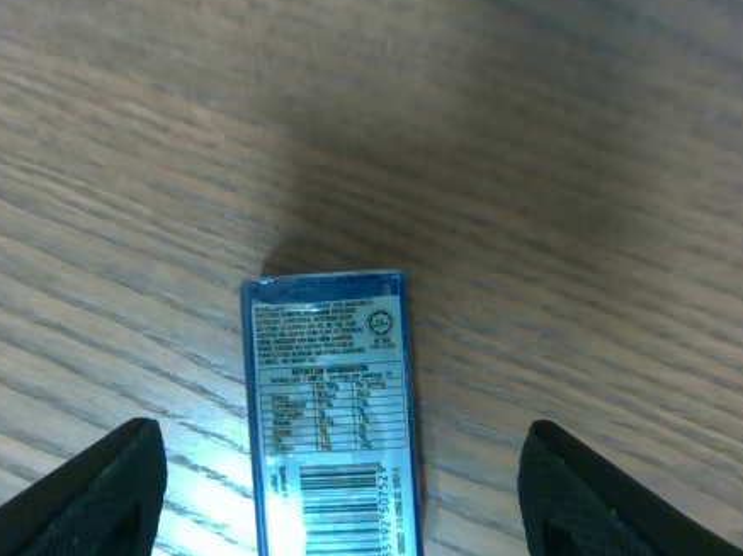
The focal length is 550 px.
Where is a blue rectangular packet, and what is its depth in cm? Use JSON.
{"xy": [323, 320], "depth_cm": 12.7}
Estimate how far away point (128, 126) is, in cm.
15.4
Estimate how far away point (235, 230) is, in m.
0.15
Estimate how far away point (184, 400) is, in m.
0.15
